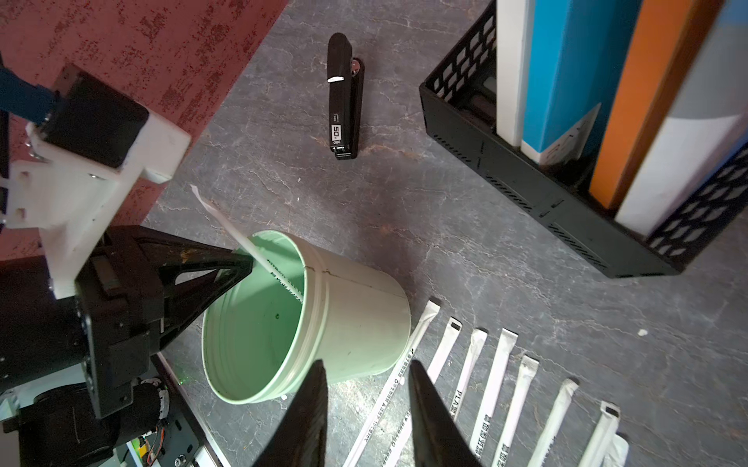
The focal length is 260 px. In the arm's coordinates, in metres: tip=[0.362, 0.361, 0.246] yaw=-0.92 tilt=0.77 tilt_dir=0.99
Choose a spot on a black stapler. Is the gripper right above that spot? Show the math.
Black stapler: at (344, 65)
Where the gripper would land: (430, 326)
Gap right in the picture ~ -0.091 m
Gap up in the picture ~ 0.307 m
Picture right, in the arm's axes = (cos(yaw), sin(yaw)) = (cos(-0.92), sin(-0.92)) = (0.606, -0.796)
Picture up, in the arm's axes = (-sin(yaw), cos(yaw)) = (0.796, 0.606)
Move = gap right * picture right + gap up * picture up = -0.091 * (0.606, -0.796) + 0.307 * (0.796, 0.606) = (0.189, 0.258) m
Target = tip + move = (0.362, 0.361) + (0.189, 0.258) = (0.551, 0.619) m
Distance to move = sqrt(0.189**2 + 0.258**2) = 0.320 m
Lined up (within 0.02 m)? 0.320 >= 0.02, so no
